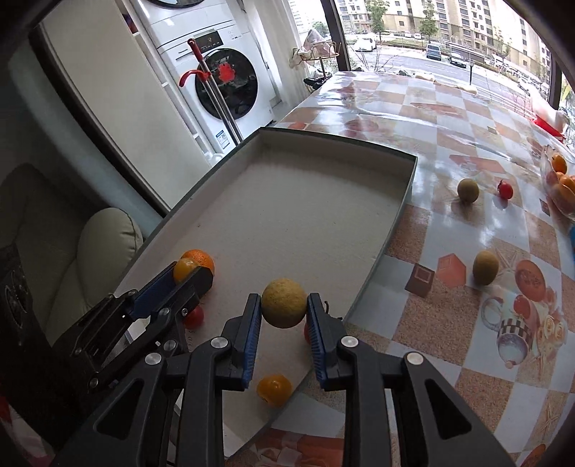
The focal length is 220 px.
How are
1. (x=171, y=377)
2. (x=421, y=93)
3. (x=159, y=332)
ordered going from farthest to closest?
1. (x=421, y=93)
2. (x=159, y=332)
3. (x=171, y=377)

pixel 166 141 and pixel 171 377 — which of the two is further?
pixel 166 141

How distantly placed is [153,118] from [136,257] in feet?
2.094

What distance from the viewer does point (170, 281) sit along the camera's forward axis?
0.152 metres

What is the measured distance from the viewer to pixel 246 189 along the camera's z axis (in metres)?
0.260

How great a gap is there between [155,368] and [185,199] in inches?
8.31

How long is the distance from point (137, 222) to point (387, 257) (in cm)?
84.0

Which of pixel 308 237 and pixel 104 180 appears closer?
pixel 308 237

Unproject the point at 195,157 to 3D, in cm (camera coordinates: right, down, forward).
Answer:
(-34.2, -35.2, 78.2)

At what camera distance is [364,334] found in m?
0.143

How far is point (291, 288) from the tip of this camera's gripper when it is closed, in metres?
0.022

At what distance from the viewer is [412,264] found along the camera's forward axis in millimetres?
158

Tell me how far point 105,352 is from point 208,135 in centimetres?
128.4

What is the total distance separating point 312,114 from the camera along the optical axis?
33.5 centimetres

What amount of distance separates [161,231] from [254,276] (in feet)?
0.404

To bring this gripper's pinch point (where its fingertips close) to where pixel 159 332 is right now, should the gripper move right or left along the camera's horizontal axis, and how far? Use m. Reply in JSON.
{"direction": "left", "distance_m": 0.065}

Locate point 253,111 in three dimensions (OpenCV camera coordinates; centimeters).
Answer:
(-19.6, -93.9, 132.8)

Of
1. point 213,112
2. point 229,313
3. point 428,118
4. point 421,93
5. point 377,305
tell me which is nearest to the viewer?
point 377,305

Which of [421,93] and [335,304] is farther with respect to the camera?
[421,93]

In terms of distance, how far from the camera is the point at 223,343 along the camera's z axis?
77mm

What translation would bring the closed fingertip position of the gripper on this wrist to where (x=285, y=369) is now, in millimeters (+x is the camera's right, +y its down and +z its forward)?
(1, 53, 13)

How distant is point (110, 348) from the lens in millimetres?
107

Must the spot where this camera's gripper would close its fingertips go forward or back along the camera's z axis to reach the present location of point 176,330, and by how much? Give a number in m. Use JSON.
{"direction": "back", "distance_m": 0.027}

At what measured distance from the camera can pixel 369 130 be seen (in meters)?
0.269

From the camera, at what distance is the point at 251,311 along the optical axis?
10.1 cm

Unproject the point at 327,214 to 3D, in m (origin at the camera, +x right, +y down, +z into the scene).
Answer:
(0.044, -0.029, 0.207)

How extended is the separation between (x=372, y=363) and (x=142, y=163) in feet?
2.684
